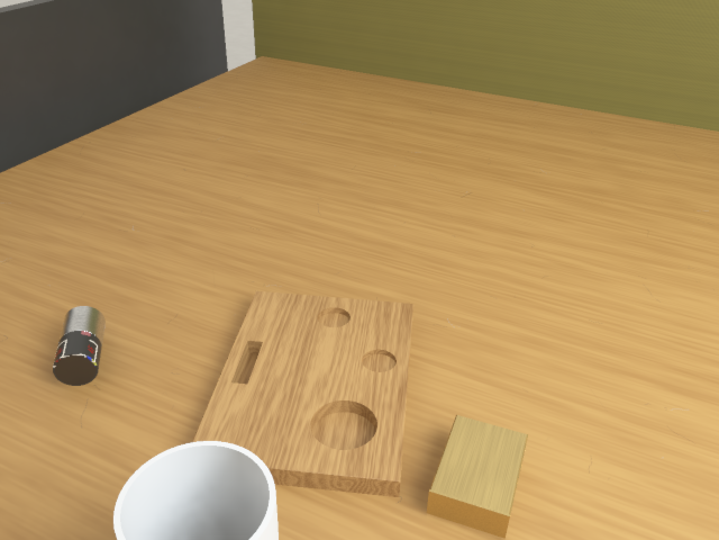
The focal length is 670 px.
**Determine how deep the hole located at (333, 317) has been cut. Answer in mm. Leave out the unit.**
5

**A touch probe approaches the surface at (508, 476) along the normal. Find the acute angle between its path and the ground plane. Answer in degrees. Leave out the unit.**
90

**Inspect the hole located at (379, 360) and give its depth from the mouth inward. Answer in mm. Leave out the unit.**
4

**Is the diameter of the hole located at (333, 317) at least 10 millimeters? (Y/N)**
Y

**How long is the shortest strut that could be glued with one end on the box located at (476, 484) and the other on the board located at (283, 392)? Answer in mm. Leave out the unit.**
16

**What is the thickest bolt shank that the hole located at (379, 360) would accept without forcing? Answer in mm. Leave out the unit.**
22

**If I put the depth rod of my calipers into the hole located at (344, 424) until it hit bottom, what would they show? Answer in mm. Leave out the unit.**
10

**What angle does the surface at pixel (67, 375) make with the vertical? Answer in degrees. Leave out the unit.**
0

